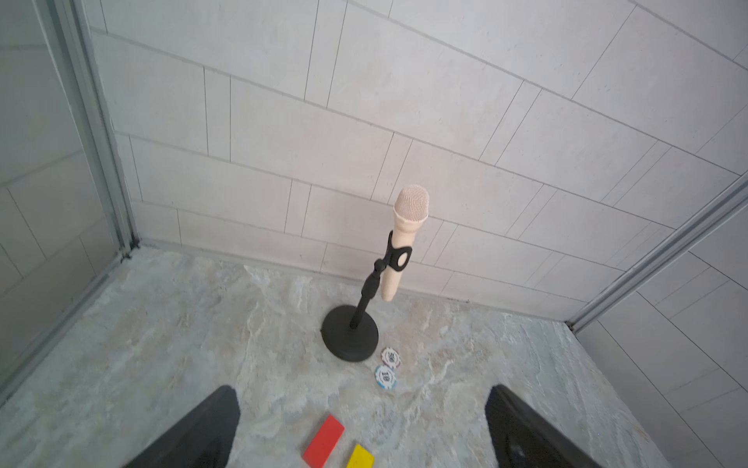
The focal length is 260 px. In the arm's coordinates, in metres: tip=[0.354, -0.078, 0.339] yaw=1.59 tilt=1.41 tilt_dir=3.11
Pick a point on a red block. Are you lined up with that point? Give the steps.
Red block: pixel (323, 444)
Going straight down, the gripper lands: below the image
Offset right in the image ≈ 0.045 m
Offset up in the image ≈ 0.086 m
Image right, in the arm's axes = (cos(yaw), sin(yaw)) = (cos(1.59), sin(1.59)) = (-0.019, 1.000)
Image up, in the arm's axes = (-sin(yaw), cos(yaw)) = (-1.000, -0.019)
Move = offset right · image right + offset up · image up = 0.045 · (-0.019, 1.000) + 0.086 · (-1.000, -0.019) = (-0.087, 0.043) m
Goal = tip + move = (0.354, -0.078) + (-0.087, 0.043) = (0.267, -0.035) m
Distance to move = √((-0.087)² + 0.043²) = 0.097 m
Lined up (within 0.02 m)? 0.097 ≥ 0.02, so no
